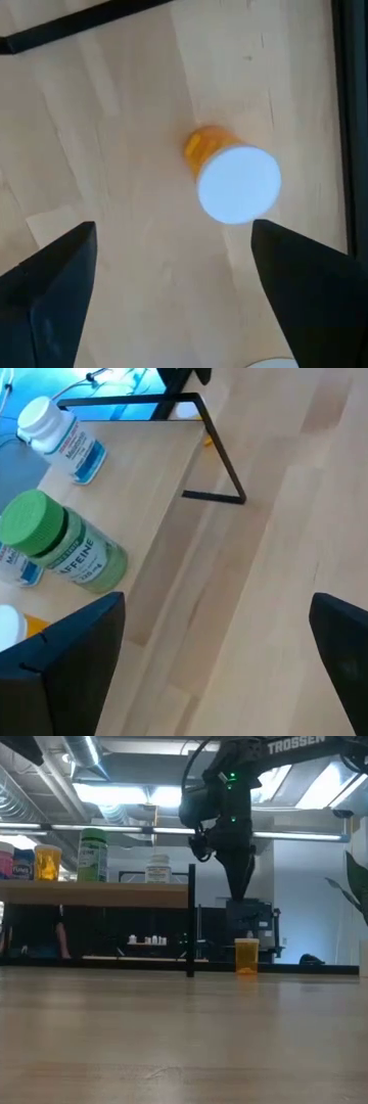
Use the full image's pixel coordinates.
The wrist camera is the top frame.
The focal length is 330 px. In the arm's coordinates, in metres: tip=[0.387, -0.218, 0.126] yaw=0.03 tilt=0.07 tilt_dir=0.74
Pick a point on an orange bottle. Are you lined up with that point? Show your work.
Orange bottle: pixel (230, 176)
Spot straight below the gripper: (144, 155)
Offset right in the picture ≈ 0.041 m
Offset up in the picture ≈ 0.002 m
Picture right, in the arm's axes = (cos(yaw), sin(yaw)) = (cos(0.03), sin(0.03)) = (1.000, 0.030)
Picture up, in the arm's axes = (-sin(yaw), cos(yaw)) = (-0.030, 1.000)
Move = offset right × picture right + offset up × picture up = 0.041 × (1.000, 0.030) + 0.002 × (-0.030, 1.000) = (0.041, 0.003) m
Goal = tip + move = (0.387, -0.218) + (0.041, 0.003) = (0.428, -0.215) m
Length of the move = √(0.041² + 0.003²) = 0.041 m
Lined up (within 0.02 m)? 0.041 ≥ 0.02, so no
